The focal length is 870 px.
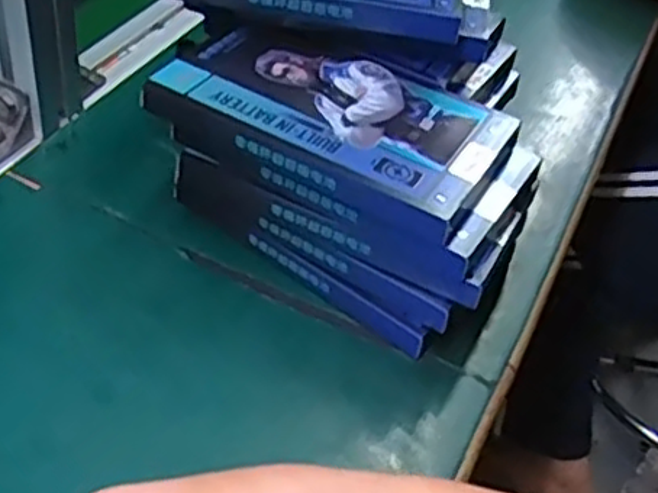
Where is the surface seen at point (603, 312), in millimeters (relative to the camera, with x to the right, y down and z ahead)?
(312, 75, 1001)

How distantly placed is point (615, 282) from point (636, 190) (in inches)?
4.39

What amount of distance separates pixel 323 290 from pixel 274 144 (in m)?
0.086

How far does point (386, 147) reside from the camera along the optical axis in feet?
1.346

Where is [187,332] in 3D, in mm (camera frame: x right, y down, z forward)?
(-69, 42, 428)

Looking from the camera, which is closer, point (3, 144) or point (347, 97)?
point (347, 97)

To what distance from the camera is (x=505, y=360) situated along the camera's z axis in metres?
0.436

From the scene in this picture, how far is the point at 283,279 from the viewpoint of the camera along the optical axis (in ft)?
1.493

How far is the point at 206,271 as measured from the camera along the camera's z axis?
0.456 metres

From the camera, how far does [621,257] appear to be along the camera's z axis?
96.7 centimetres

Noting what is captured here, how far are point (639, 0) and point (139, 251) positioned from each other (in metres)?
0.509

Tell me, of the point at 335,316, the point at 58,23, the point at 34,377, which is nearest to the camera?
the point at 34,377

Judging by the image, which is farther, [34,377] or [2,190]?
[2,190]

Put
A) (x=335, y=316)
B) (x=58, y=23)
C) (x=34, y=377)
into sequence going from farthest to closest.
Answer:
(x=58, y=23)
(x=335, y=316)
(x=34, y=377)

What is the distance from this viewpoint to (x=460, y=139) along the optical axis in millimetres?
421

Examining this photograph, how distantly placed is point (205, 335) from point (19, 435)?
0.097 metres

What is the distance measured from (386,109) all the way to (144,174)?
0.156 meters

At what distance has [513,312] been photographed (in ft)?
1.509

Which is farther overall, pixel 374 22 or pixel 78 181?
pixel 78 181

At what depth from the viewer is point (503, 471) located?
43.80 inches

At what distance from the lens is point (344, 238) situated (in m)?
0.421

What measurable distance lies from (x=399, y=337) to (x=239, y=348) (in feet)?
0.256

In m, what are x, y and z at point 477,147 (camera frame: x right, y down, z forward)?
(0.071, -0.047, 0.416)
